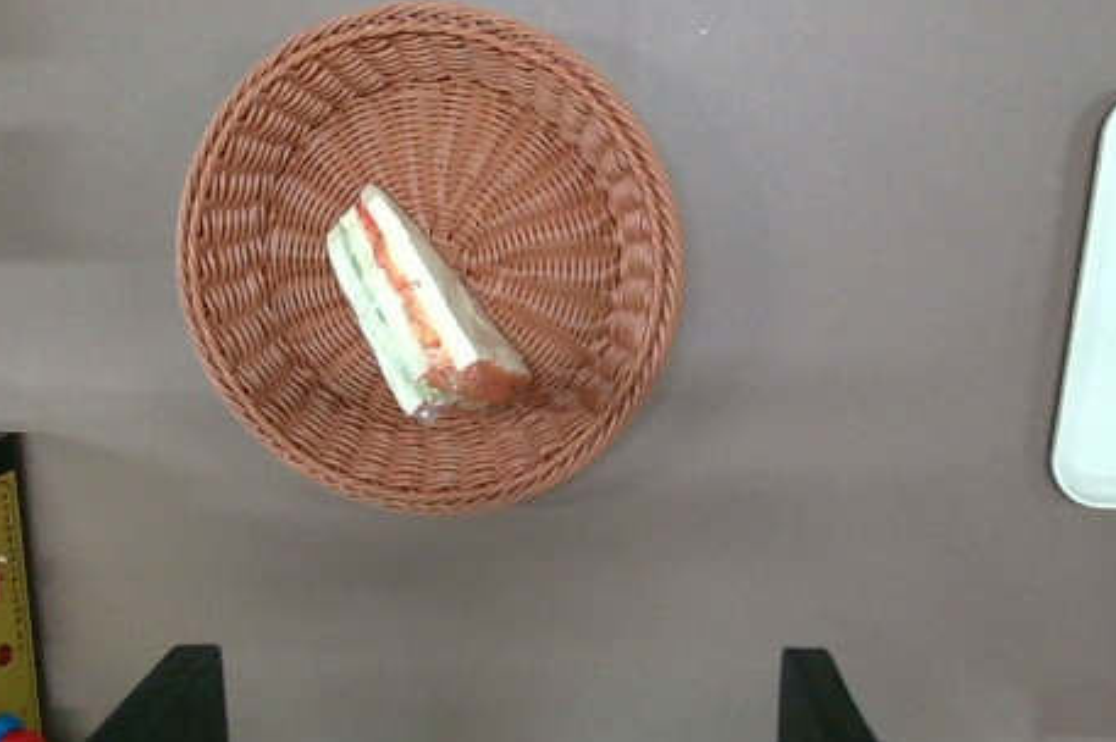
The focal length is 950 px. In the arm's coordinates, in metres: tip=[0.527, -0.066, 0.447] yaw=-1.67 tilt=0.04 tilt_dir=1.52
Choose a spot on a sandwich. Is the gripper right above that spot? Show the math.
Sandwich: at (423, 306)
Spot straight below the gripper: (586, 327)
Gap right in the image ~ -0.084 m
Gap up in the image ~ 0.023 m
Image right, in the arm's axes = (cos(yaw), sin(yaw)) = (cos(-1.67), sin(-1.67)) = (-0.099, -0.995)
Image up, in the arm's axes = (-sin(yaw), cos(yaw)) = (0.995, -0.099)
Move = gap right * image right + gap up * image up = -0.084 * (-0.099, -0.995) + 0.023 * (0.995, -0.099) = (0.031, 0.081) m
New position = tip + move = (0.527, -0.066) + (0.031, 0.081) = (0.558, 0.015) m
Length of the move = sqrt(0.031**2 + 0.081**2) = 0.087 m
Lined up (within 0.02 m)? 0.087 >= 0.02, so no
